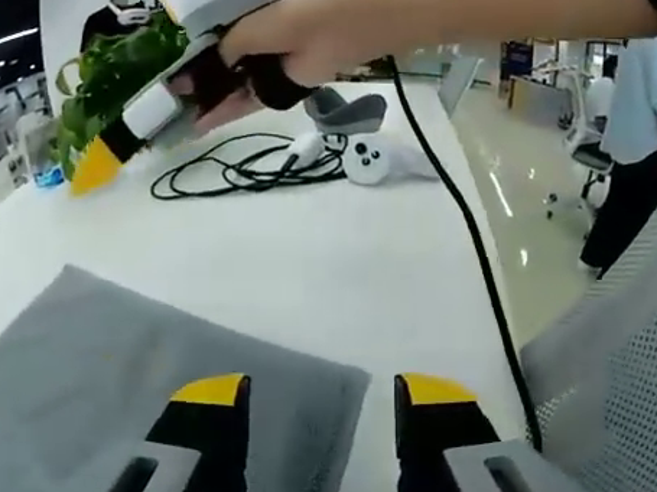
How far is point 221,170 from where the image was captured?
443 millimetres

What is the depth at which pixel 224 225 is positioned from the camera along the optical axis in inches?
12.48

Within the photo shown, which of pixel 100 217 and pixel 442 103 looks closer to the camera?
pixel 100 217

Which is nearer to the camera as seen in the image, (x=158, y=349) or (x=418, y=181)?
(x=158, y=349)

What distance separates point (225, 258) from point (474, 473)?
0.26 metres

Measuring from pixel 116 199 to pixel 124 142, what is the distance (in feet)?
1.11

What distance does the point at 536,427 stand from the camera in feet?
0.41

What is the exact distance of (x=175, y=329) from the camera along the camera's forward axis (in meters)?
0.20

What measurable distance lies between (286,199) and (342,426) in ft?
0.88

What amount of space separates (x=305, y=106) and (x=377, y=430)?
1.880 feet

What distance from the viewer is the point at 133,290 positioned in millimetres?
236

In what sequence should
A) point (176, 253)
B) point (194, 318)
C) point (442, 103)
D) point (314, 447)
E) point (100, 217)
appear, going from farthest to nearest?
point (442, 103)
point (100, 217)
point (176, 253)
point (194, 318)
point (314, 447)

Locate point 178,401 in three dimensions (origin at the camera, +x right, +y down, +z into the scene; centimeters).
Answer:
(-4.9, 5.1, 8.2)

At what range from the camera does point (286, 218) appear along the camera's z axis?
32.5 centimetres

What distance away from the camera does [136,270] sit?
258 mm

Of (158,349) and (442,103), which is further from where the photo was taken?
(442,103)

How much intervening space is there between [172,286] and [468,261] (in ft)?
0.86

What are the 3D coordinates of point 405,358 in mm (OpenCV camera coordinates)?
(48, 72, 182)

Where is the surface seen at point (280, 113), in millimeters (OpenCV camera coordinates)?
(-130, -357, 765)

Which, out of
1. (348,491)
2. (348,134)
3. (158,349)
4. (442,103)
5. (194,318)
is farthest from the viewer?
(442,103)

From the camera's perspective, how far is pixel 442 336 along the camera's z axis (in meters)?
0.19

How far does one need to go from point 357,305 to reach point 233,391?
0.14m

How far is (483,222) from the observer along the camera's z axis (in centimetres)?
30.3
